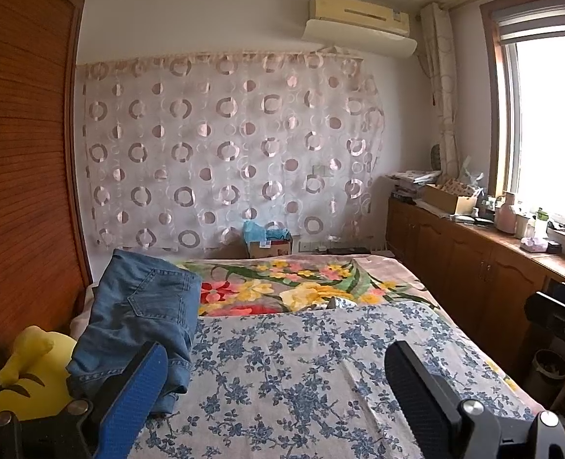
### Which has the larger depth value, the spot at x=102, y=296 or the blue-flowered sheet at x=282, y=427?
the spot at x=102, y=296

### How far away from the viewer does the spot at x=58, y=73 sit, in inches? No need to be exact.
about 32 inches

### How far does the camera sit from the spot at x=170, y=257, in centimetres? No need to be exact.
about 212 centimetres

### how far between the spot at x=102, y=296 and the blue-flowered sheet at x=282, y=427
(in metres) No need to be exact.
about 0.34 metres

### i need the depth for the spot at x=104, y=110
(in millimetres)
about 1754 millimetres

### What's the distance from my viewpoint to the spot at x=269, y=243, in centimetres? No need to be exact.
about 204 centimetres

